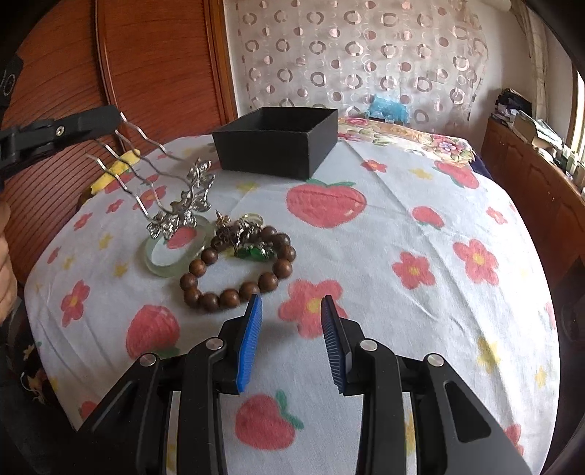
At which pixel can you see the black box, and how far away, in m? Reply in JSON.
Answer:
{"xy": [277, 143], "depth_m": 0.223}

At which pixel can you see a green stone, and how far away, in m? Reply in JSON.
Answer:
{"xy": [252, 251], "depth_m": 0.170}

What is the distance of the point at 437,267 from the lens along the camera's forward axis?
0.500 ft

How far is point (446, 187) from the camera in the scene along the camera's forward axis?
22.9cm

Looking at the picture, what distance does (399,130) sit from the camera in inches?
42.53

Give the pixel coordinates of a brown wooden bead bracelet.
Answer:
[234,277]

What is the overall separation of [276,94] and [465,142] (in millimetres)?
1724

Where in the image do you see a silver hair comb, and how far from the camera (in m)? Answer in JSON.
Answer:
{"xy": [193, 200], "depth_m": 0.137}

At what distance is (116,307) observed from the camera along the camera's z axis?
0.14m

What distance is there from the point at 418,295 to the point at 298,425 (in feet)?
0.38

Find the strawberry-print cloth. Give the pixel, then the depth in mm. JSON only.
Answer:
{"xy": [402, 204], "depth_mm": 208}

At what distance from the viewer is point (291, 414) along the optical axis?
9.6cm

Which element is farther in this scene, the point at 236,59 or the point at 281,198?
the point at 236,59

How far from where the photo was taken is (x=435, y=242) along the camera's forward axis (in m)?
0.17

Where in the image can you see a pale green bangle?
[153,261]

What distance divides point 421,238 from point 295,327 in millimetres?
132

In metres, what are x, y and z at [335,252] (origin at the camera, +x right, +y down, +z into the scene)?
(0.034, 0.005, 0.171)

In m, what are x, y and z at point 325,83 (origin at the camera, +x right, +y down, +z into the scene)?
(0.304, -1.466, 1.630)

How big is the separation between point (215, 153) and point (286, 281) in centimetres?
27.7

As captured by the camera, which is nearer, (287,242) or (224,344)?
(224,344)

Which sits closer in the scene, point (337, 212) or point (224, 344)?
point (224, 344)

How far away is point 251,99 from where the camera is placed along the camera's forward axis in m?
1.95

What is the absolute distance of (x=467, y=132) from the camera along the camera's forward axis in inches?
54.02
